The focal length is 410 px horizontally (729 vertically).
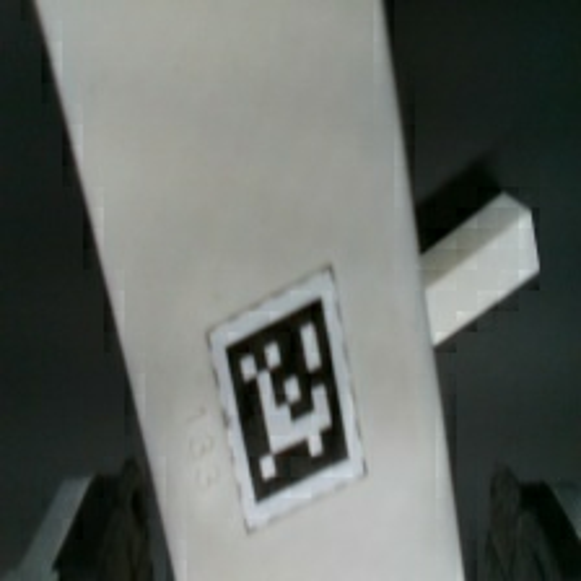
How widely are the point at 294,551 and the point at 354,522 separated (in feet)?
0.04

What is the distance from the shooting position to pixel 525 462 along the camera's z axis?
282mm

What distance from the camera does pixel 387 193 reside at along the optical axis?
7.7 centimetres

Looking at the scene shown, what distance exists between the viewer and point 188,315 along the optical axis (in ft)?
0.26

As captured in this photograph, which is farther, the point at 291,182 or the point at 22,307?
the point at 22,307

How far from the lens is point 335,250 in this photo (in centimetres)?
7.8

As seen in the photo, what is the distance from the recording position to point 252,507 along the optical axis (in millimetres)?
84

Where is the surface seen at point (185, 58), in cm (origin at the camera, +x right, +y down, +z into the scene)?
(-1.9, -2.2, 7.2)

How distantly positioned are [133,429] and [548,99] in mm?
280

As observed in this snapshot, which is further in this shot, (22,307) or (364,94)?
(22,307)

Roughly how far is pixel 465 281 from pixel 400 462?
161mm

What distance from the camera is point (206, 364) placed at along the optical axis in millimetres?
80

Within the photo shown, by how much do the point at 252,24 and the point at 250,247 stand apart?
0.02m

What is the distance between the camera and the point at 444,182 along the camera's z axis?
0.812ft

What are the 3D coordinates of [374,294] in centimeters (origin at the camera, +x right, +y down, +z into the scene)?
(1.6, 0.1, 8.0)

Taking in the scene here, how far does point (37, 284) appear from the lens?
24.9cm

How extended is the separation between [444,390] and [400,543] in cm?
19.9

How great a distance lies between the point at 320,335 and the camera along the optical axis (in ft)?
0.26

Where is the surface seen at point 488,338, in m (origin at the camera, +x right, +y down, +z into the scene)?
(0.125, 0.019, 0.265)

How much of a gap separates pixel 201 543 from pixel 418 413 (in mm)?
47

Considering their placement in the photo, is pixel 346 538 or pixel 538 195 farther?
pixel 538 195
